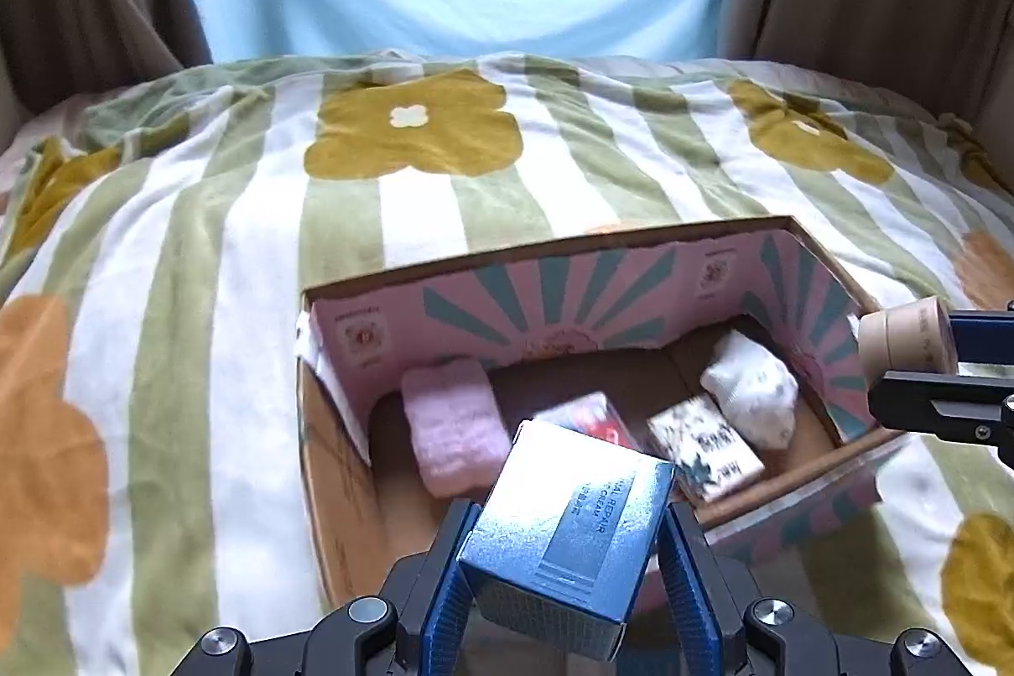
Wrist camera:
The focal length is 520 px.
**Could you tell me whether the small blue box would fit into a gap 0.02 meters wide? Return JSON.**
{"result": false}

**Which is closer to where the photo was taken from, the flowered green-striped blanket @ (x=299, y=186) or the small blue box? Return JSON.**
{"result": "small blue box"}

